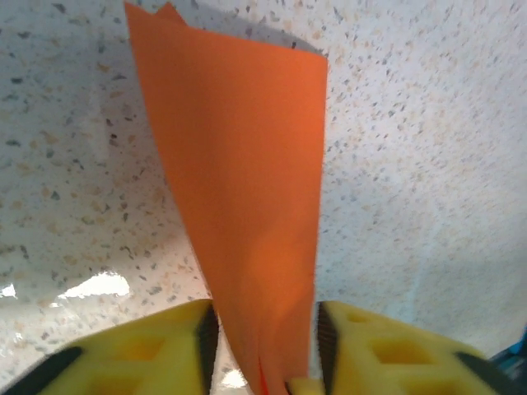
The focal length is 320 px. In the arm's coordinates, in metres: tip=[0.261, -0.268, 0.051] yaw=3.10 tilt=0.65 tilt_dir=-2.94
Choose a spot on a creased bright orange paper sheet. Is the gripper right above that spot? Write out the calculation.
Creased bright orange paper sheet: pixel (235, 104)
Going straight down, the gripper lands at: (211, 262)
Error right in the image ≈ 0.014 m
Error up in the image ≈ 0.057 m
Image right, in the arm's axes = (cos(yaw), sin(yaw)) = (cos(3.10), sin(3.10)) = (-0.999, 0.042)
Image up, in the arm's axes = (-sin(yaw), cos(yaw)) = (-0.042, -0.999)
Move = error right * image right + error up * image up = 0.014 * (-0.999, 0.042) + 0.057 * (-0.042, -0.999) = (-0.016, -0.056) m
New position = tip + move = (0.261, -0.268) + (-0.016, -0.056) = (0.245, -0.324) m
Distance to move = sqrt((-0.016)^2 + (-0.056)^2) = 0.058 m
Lined up (within 0.02 m)? 0.058 >= 0.02, so no
